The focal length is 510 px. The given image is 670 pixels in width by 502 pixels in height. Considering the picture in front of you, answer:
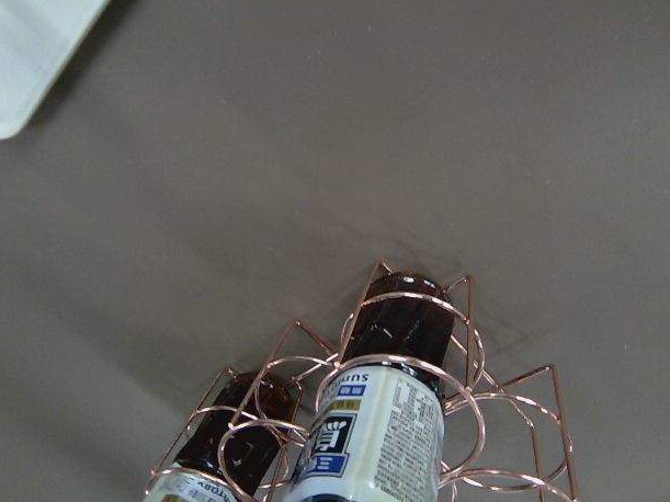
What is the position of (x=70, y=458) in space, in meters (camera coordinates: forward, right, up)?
(0.574, -0.300, -0.236)

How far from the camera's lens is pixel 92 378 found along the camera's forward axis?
484mm

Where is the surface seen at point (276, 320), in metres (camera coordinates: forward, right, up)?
(0.400, -0.046, -0.055)

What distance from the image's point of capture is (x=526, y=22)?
0.839 ft

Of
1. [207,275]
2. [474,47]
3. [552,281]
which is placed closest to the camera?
[474,47]

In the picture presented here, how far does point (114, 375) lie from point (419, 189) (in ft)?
1.12

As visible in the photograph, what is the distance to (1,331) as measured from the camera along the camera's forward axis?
471 millimetres

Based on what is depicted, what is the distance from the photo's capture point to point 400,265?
1.148 feet

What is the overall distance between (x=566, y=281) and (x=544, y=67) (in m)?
0.14

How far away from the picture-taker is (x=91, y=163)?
34.9cm

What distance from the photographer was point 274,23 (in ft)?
0.91

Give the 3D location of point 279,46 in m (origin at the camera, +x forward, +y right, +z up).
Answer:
(0.284, -0.031, 0.115)

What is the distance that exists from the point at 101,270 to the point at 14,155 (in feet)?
0.34

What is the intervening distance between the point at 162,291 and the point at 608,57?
339mm

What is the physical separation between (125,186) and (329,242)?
149 millimetres

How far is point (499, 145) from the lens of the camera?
0.29 meters

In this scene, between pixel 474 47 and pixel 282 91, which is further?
pixel 282 91

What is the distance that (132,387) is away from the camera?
18.91 inches

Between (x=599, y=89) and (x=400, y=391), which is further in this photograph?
(x=599, y=89)

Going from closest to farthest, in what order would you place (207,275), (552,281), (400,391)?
1. (400,391)
2. (552,281)
3. (207,275)

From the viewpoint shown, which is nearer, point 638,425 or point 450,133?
point 450,133

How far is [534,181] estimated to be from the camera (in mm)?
300

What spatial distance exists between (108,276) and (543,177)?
330mm
